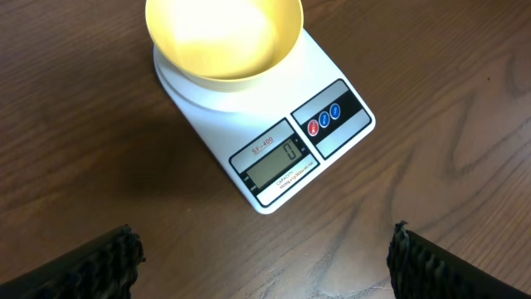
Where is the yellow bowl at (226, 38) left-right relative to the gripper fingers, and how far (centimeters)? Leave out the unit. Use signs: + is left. 3.6
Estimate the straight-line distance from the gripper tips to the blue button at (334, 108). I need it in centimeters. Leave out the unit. 19.6
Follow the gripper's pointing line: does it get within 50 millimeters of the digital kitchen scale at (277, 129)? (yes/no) yes
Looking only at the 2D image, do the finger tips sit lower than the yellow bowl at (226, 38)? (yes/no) yes
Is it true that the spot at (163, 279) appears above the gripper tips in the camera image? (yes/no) no
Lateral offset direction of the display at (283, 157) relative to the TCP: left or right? right
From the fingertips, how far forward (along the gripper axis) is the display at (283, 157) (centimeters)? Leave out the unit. 14.7
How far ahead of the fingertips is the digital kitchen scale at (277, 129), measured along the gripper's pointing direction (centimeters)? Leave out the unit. 16.1
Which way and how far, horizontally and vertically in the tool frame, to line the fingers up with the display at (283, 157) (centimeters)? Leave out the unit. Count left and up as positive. -1.4, -4.2
